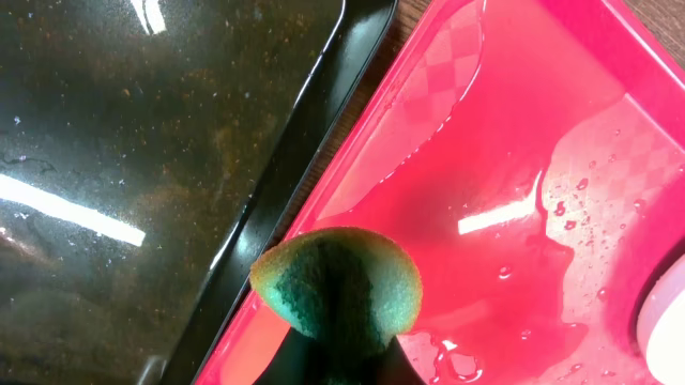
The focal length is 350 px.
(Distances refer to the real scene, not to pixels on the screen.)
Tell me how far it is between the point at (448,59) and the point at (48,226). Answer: 0.191 m.
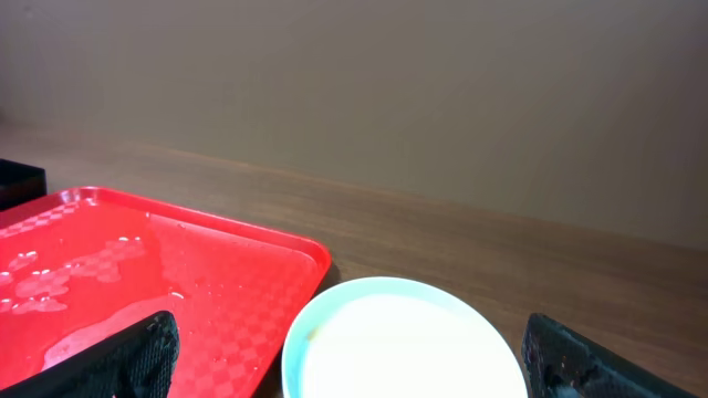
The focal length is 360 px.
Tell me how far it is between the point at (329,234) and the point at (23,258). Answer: 0.342 m.
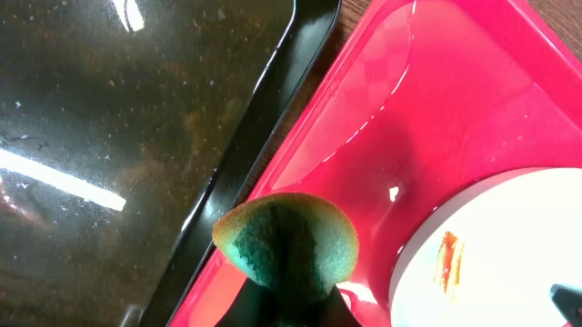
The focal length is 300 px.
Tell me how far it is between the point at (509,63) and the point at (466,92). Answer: 0.029 m.
